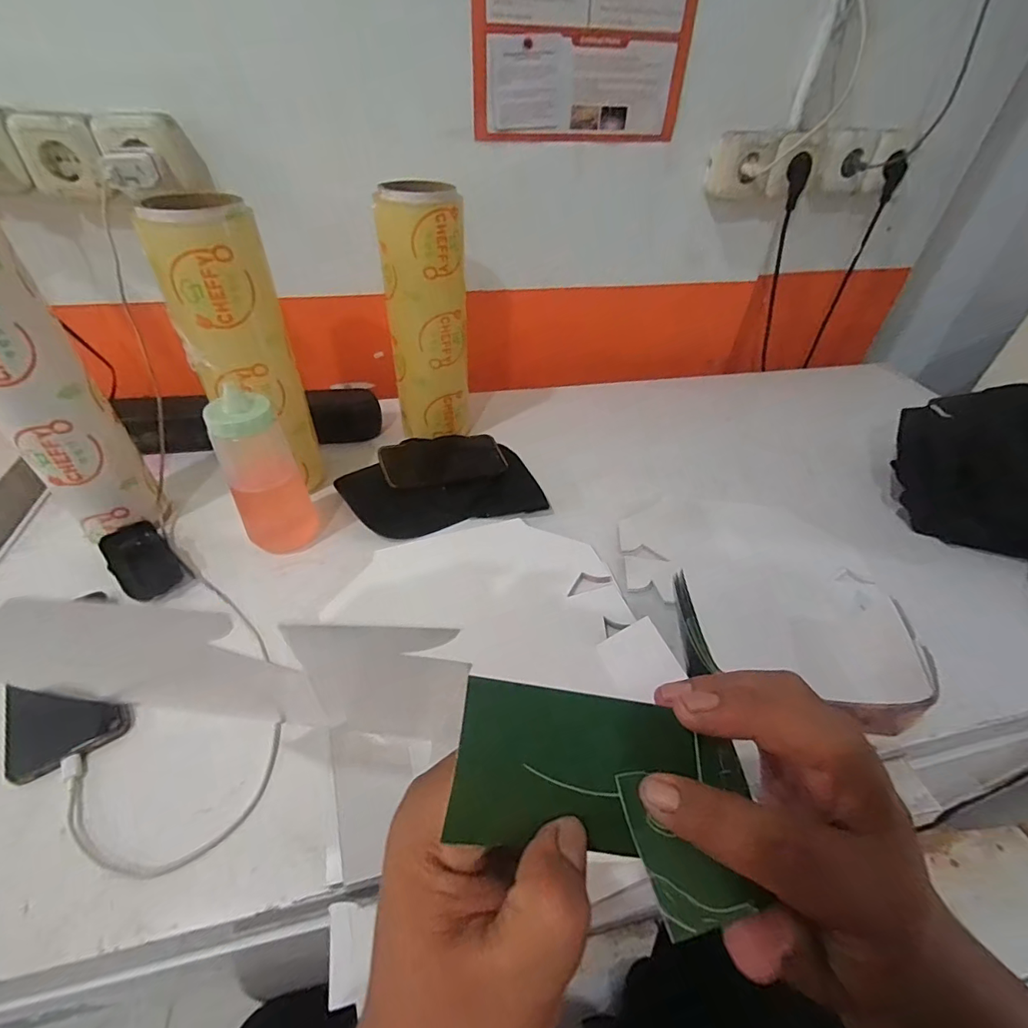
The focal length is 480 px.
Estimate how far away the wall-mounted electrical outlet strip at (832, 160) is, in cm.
73.2
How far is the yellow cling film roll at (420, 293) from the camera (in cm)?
60.5
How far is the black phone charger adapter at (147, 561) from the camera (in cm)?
50.5
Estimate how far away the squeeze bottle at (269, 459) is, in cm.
49.4
